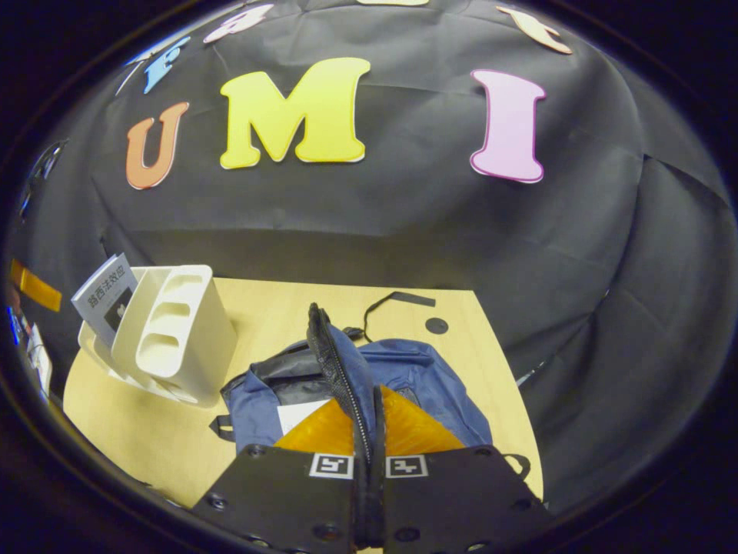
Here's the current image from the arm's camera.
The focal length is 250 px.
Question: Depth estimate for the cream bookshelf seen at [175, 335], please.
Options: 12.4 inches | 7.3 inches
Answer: 12.4 inches

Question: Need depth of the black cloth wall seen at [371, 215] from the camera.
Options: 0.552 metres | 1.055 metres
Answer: 0.552 metres

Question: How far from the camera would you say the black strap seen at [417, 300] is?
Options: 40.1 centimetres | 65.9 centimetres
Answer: 65.9 centimetres

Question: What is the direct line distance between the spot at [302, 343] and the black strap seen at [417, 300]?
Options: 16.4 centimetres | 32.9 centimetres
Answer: 32.9 centimetres

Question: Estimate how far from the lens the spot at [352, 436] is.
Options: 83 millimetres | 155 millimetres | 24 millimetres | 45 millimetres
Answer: 83 millimetres

